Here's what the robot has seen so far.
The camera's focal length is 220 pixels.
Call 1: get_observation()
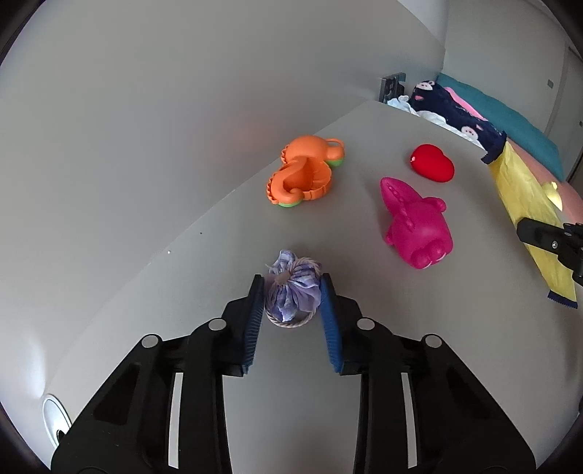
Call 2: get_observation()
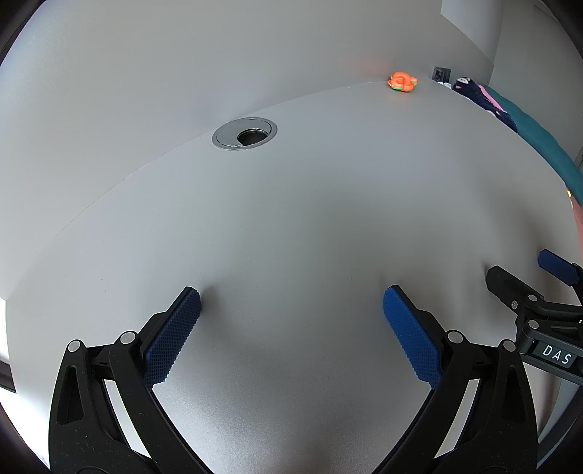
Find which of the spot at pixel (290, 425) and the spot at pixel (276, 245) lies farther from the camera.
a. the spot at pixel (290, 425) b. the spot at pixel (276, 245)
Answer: b
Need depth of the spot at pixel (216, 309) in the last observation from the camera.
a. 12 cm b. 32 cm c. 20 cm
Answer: a
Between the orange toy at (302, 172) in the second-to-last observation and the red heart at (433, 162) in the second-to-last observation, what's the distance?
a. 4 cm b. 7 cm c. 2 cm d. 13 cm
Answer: d
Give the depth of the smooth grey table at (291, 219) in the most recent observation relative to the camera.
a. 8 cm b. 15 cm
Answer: b
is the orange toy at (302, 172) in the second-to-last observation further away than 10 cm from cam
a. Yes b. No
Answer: a
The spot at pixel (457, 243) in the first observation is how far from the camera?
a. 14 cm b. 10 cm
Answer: a
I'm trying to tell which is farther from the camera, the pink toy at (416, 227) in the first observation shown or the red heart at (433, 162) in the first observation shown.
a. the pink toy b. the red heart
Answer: b
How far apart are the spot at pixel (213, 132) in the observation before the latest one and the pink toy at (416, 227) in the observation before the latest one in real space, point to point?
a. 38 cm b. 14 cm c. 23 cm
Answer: b
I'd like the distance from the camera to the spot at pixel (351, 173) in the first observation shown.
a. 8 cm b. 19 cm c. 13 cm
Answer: b
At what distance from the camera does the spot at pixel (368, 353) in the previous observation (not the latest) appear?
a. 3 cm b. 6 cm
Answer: b
